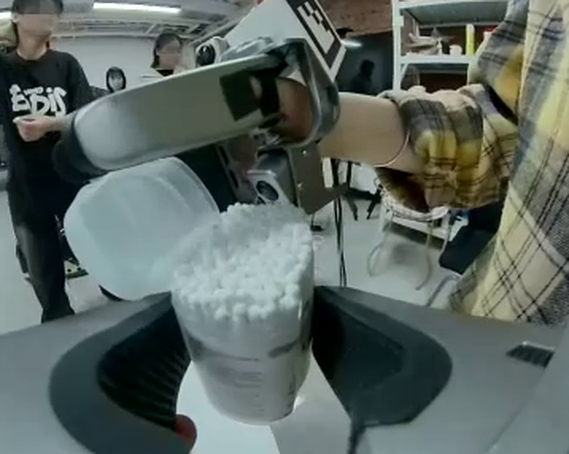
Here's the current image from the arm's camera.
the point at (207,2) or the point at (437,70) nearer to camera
The point at (437,70).
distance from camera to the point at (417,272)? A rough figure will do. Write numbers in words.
One hundred sixty-five centimetres.
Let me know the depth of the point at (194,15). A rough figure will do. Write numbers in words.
Two hundred eighty-nine centimetres.
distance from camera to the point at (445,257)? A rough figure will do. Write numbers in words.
One hundred seven centimetres.
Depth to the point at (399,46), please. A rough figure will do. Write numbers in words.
One hundred thirty-nine centimetres.
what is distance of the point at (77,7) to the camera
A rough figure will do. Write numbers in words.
One hundred seventy-one centimetres.
